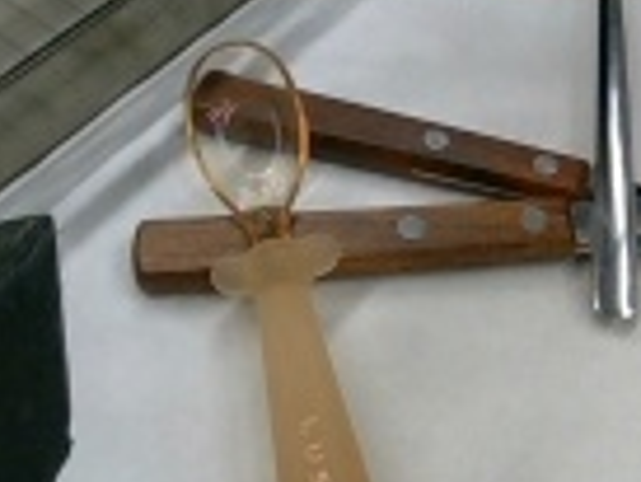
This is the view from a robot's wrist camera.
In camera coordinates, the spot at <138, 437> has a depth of 0.209 m.
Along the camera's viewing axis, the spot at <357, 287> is 0.230 m out.
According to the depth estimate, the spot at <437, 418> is 0.211 m from the camera.
